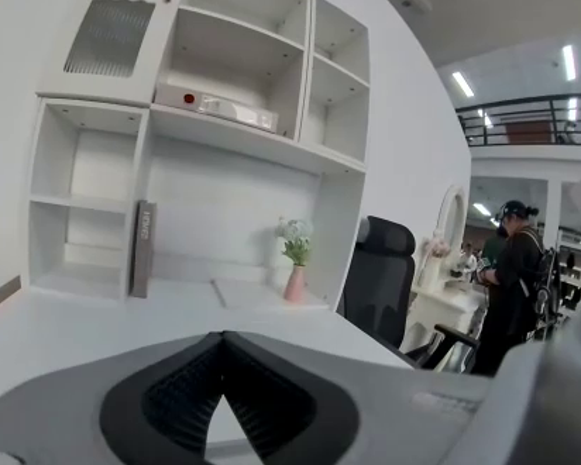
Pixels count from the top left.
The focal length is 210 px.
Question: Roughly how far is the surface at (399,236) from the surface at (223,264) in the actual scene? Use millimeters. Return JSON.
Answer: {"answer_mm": 912}

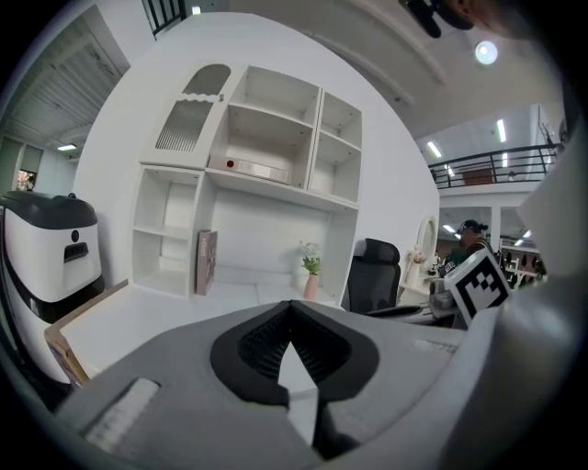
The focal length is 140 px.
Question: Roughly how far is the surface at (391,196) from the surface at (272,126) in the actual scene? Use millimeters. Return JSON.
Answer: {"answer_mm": 1141}

